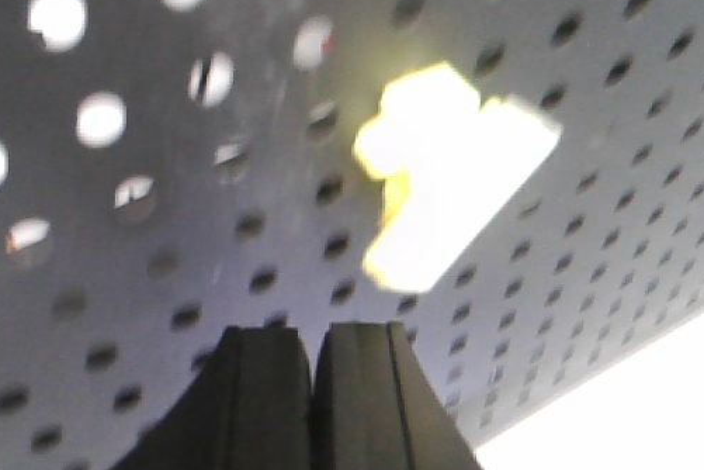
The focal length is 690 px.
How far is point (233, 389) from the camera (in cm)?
9.0
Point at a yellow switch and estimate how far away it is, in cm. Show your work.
Position in the image: (451, 156)
Opposite edges: (371, 119), (487, 221)
Apparent span = √((487 − 371)² + (221 − 119)²) = 154 px
Real span ≈ 2.7 cm
Distance from the camera = focal length × real span / apparent span = 690 × 2.7 / 154 = 12.1 cm
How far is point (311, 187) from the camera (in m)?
0.123
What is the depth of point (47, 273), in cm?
10.9
